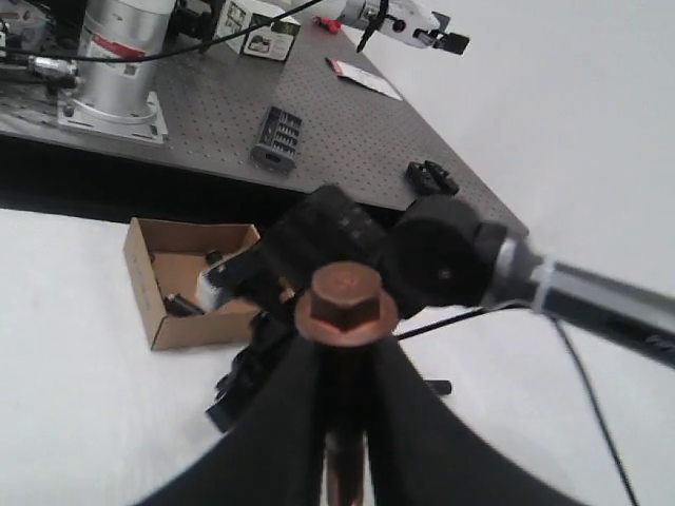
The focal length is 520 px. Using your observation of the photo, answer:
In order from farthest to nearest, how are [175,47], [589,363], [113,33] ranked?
[175,47], [589,363], [113,33]

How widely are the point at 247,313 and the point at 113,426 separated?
15.3 cm

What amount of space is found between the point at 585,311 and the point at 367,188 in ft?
1.859

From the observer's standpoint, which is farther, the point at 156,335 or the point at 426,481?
the point at 156,335

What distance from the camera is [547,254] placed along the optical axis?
102.1 centimetres

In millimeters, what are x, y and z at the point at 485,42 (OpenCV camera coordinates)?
(338, -432, 1201)

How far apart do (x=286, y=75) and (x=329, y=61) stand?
0.904ft

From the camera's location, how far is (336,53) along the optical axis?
4.923 feet

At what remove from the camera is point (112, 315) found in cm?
51.3

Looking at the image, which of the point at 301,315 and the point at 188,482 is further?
the point at 301,315

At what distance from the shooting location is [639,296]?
0.331 meters

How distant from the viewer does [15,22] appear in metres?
0.649

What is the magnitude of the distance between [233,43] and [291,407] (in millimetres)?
1138

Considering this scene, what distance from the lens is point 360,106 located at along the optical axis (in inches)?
47.63

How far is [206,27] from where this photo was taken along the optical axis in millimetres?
994

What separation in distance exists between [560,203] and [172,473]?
84.6 centimetres

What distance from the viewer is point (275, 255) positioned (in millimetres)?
347

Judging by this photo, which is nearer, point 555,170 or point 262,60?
point 555,170

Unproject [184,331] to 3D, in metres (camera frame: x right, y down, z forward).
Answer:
(-0.148, 0.097, 0.501)

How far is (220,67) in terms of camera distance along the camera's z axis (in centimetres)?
100.4

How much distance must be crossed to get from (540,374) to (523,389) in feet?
0.212

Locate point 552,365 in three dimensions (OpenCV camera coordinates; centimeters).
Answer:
(32.7, 20.6, 80.1)

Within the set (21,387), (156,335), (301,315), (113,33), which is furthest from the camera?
(113,33)
